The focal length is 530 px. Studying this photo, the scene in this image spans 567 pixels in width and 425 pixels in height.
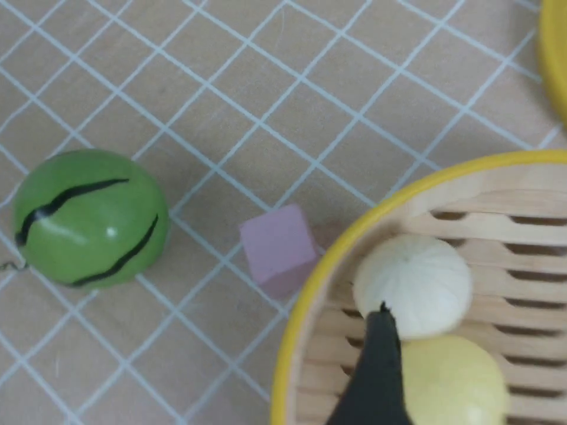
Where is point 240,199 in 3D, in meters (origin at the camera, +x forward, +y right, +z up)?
(0.325, -0.026, 0.008)

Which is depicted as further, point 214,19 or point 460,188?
point 214,19

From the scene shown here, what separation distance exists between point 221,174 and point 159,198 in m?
0.053

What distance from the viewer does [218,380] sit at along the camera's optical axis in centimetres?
29.7

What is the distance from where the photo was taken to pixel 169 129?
1.151 ft

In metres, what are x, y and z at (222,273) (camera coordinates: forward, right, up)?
(0.313, -0.035, -0.036)

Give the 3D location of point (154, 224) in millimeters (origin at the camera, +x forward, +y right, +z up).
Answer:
(281, -66, -6)

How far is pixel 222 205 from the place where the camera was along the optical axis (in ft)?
1.068

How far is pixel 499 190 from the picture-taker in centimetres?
25.4

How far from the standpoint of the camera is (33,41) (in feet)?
1.325

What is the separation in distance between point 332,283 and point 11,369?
0.664 feet

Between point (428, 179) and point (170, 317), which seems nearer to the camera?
point (428, 179)

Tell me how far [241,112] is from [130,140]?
2.93 inches

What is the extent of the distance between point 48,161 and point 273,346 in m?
0.150

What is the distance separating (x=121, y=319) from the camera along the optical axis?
0.319 m

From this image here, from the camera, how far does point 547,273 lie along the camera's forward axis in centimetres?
25.3

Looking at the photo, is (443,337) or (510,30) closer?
(443,337)

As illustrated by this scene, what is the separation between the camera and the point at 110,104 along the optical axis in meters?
0.368

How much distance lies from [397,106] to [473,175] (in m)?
0.102

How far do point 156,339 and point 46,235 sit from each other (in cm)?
8.8

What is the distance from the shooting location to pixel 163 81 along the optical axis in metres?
0.364

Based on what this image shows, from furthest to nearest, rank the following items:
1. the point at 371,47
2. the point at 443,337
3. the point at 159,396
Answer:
1. the point at 371,47
2. the point at 159,396
3. the point at 443,337

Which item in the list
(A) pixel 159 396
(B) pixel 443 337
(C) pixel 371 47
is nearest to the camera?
(B) pixel 443 337
